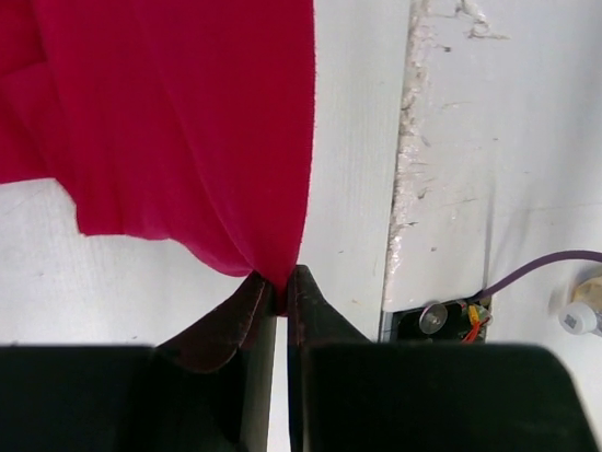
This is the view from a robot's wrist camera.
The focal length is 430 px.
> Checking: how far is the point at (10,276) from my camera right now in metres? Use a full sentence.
The camera is separated from the point at (10,276) by 0.243 meters.
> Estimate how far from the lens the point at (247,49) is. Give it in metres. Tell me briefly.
The point at (247,49) sits 0.116 meters from the camera.
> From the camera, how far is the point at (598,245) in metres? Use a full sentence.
In this image, the depth of the point at (598,245) is roughly 0.454 meters.
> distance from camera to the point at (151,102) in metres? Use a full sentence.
Measured from the camera, the point at (151,102) is 0.207 meters away.
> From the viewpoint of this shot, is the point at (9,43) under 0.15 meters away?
No
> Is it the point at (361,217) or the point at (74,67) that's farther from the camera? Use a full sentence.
Comparing the point at (74,67) and the point at (361,217), the more distant object is the point at (361,217).
